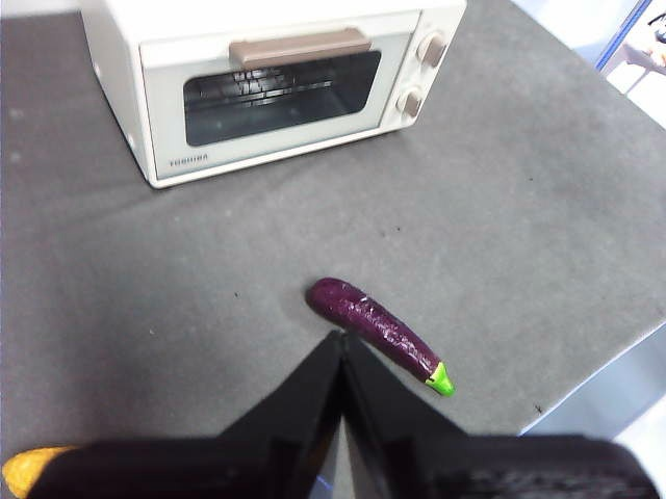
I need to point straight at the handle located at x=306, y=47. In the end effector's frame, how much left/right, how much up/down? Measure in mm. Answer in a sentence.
You'd move 32 millimeters to the left and 93 millimeters up.
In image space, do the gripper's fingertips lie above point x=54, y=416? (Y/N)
Y.
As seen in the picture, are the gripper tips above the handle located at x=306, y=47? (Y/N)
N.
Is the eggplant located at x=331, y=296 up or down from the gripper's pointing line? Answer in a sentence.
It's down in the gripper's frame.
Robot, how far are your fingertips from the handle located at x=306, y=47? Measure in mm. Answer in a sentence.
I estimate 365 millimeters.
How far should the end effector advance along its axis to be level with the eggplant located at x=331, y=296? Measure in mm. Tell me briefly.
316 millimeters in the pointing direction.
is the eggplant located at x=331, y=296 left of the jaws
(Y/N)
Y
